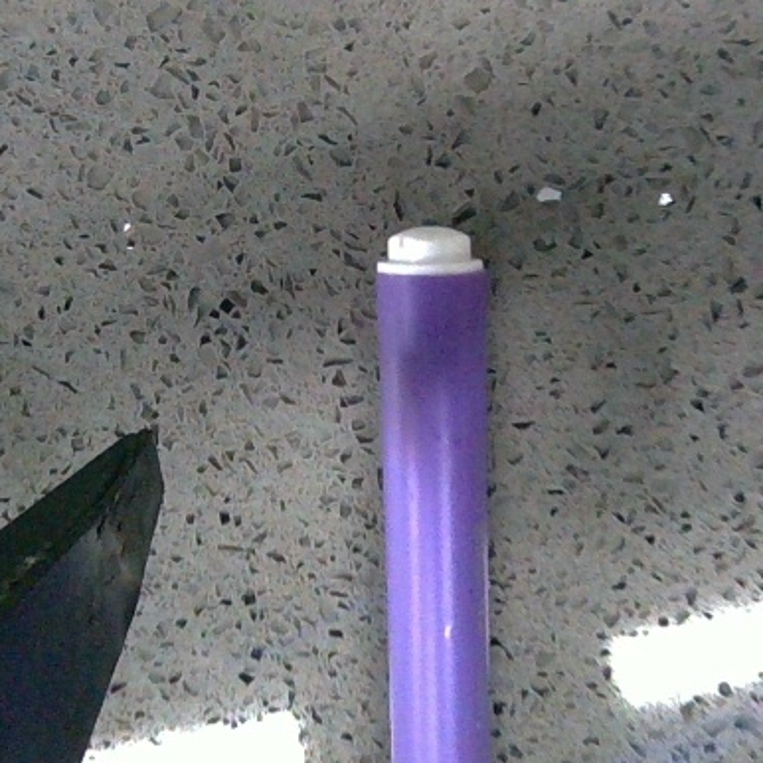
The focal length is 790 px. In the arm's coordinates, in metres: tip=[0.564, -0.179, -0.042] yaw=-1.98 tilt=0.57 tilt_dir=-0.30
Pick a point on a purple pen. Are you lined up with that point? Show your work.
Purple pen: at (431, 287)
Going straight down, the gripper lands at: (460, 451)
Gap right in the picture: about -0.005 m
Gap up in the picture: about 0.023 m
Picture right, in the arm's axes = (cos(yaw), sin(yaw)) = (cos(-1.98), sin(-1.98)) = (-0.398, -0.917)
Picture up, in the arm's axes = (-sin(yaw), cos(yaw)) = (0.917, -0.398)
Move = gap right * picture right + gap up * picture up = -0.005 * (-0.398, -0.917) + 0.023 * (0.917, -0.398) = (0.023, -0.005) m
New position = tip + move = (0.564, -0.179) + (0.023, -0.005) = (0.587, -0.184) m
Length of the move = sqrt(0.023^2 + (-0.005)^2) = 0.024 m
Lined up (within 0.02 m)? 0.024 >= 0.02, so no
